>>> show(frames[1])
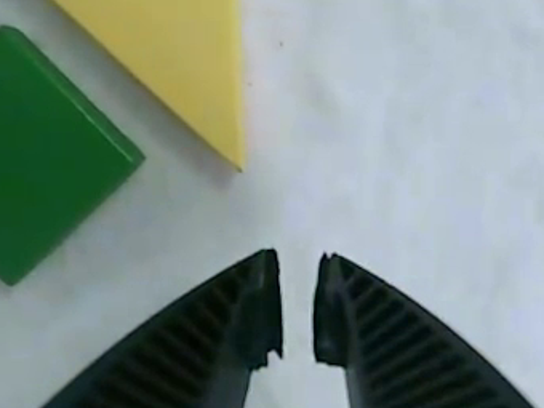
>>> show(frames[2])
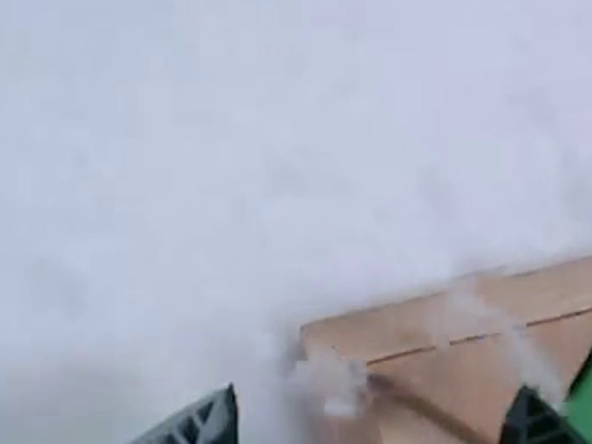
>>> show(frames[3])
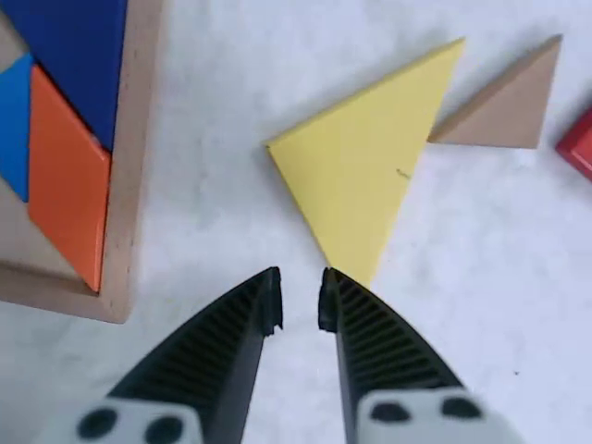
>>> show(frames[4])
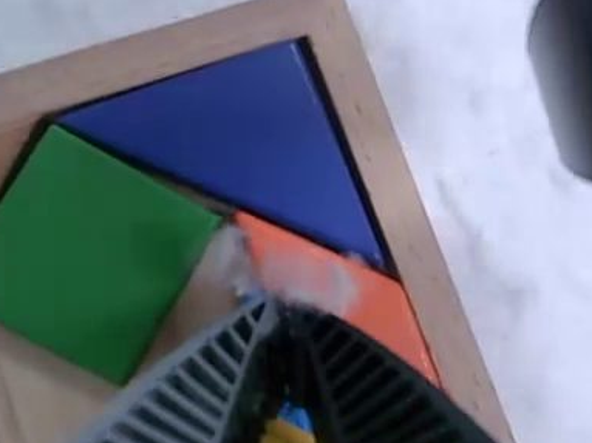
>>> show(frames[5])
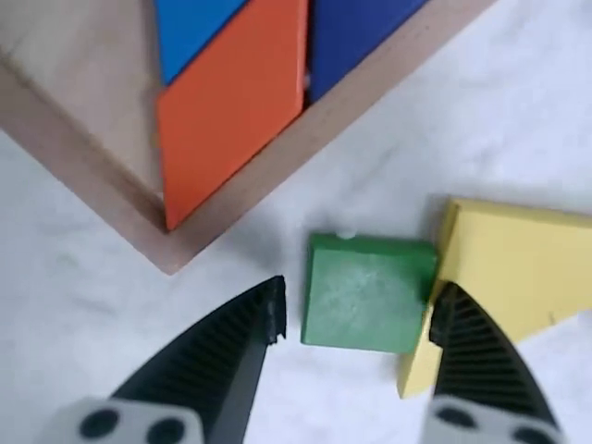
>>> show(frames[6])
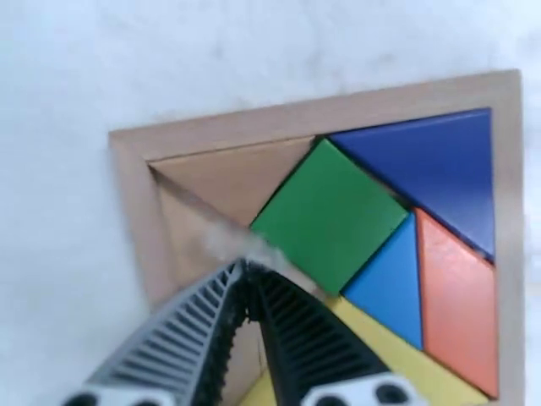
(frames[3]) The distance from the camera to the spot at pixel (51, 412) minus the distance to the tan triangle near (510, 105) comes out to 46 mm.
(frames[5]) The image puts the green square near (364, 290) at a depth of 122 mm.
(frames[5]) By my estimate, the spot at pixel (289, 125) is 103 mm from the camera.
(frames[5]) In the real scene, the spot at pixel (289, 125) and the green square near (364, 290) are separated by 53 mm, point to point.
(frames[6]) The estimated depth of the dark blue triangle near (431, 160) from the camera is 104 mm.
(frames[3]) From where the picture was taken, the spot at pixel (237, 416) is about 94 mm away.
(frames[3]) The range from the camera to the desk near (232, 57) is 131 mm.
